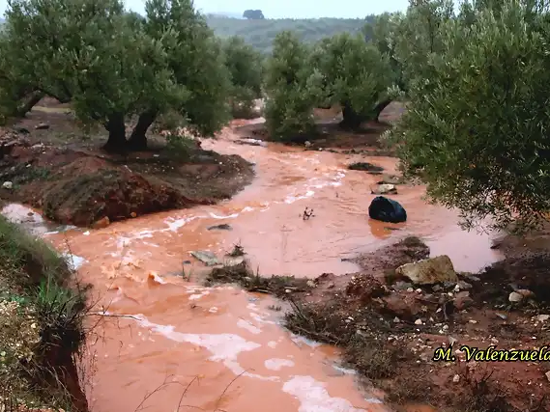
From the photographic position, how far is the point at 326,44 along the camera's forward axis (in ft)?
113

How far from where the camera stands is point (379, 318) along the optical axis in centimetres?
864

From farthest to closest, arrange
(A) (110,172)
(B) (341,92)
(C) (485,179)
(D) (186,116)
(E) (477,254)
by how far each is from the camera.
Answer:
(B) (341,92) → (D) (186,116) → (A) (110,172) → (E) (477,254) → (C) (485,179)

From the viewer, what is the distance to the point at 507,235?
43.0ft

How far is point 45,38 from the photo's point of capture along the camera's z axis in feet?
59.7

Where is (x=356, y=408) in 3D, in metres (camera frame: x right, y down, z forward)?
(1.05, 2.63, 6.49)

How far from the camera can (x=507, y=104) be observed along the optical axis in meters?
8.59

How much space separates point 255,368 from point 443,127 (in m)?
5.41

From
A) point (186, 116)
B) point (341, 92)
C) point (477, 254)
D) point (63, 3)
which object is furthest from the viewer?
point (341, 92)

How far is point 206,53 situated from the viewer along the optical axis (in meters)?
22.1

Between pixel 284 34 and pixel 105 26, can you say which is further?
pixel 284 34

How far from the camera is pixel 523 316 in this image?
325 inches

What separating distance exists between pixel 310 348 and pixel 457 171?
14.1ft

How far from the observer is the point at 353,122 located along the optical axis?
34.9 m

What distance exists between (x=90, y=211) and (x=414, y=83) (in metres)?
9.49

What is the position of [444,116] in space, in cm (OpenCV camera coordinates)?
(325, -173, 964)

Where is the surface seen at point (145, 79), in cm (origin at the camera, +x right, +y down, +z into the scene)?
(-526, -514, 2021)

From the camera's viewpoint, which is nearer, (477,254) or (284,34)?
(477,254)

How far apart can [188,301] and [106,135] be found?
1749cm

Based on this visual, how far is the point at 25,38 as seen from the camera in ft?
59.5

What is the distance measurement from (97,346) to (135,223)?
7450 mm

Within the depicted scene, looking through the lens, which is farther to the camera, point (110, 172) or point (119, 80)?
point (119, 80)

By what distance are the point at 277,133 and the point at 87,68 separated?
53.2ft
